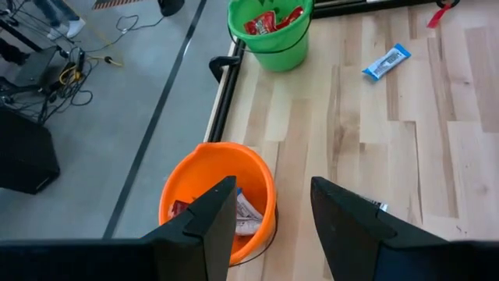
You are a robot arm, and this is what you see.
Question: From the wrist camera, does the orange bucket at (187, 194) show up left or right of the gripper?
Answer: Left.

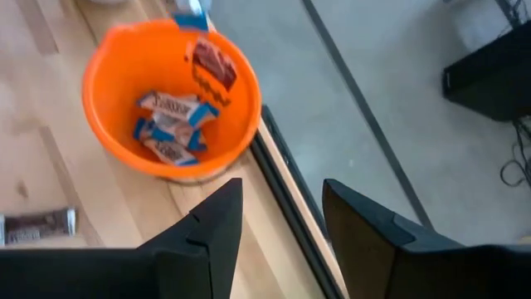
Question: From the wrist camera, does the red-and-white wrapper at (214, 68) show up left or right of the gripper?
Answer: Left.

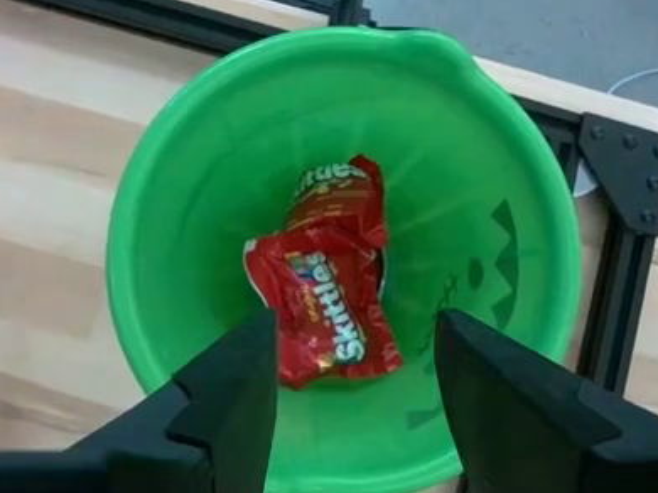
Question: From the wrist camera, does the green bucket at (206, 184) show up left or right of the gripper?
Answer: Left.

